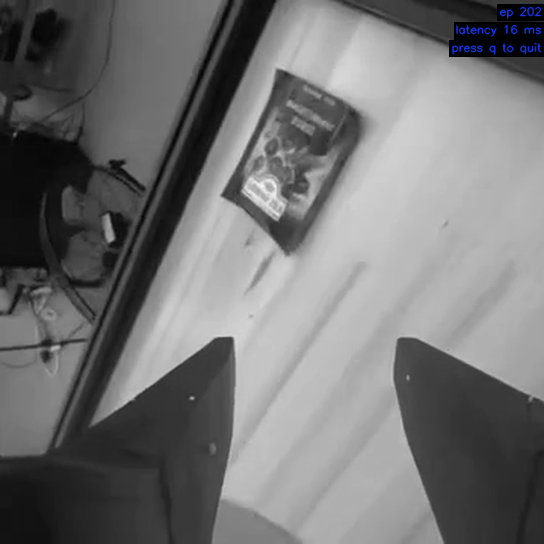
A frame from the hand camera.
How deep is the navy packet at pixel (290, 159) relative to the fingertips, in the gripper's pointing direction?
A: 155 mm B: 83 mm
A: 155 mm
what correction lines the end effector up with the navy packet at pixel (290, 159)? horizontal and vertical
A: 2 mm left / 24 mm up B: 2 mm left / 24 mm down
A: 2 mm left / 24 mm up
